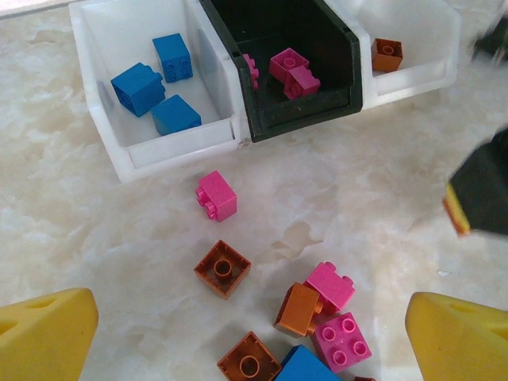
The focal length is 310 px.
To put the black container @ (256, 28) at the pink brick @ (216, 194), which way in the frame must it move? Answer with up or down.
Answer: Down.
Relative to where the black container @ (256, 28) is, is the pink brick @ (216, 194) closer to the lens or farther from it?
Answer: Closer.
Is the pink brick @ (216, 194) too broad to fit between fingers with a 1.1 cm opening?
Answer: Yes.
